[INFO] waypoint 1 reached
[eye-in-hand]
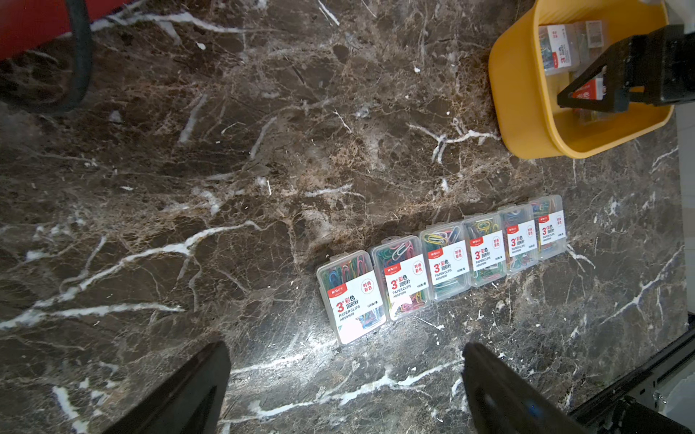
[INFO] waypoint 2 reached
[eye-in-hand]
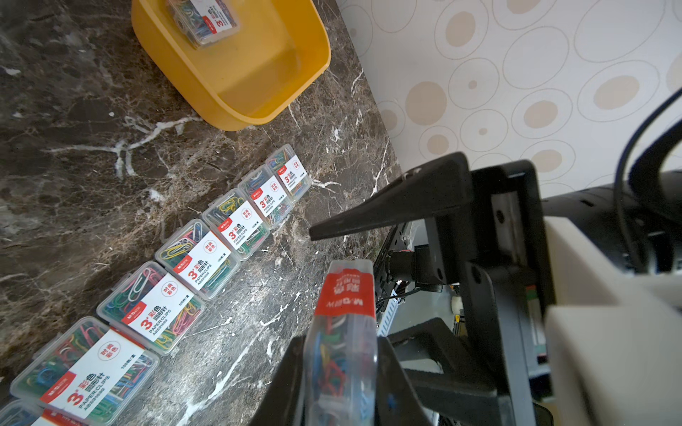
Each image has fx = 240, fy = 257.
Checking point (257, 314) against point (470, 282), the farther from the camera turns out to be point (257, 314).
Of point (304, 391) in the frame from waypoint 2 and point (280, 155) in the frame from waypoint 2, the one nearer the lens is point (304, 391) in the frame from waypoint 2.
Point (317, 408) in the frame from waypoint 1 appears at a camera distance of 23.4 cm.
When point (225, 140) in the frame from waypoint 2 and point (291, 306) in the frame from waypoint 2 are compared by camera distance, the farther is point (291, 306) in the frame from waypoint 2.
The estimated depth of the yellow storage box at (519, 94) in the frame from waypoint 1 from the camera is 26.0 cm.
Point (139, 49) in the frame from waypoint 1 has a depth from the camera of 18.5 cm.
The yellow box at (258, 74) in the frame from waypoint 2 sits 34.5 cm from the camera.
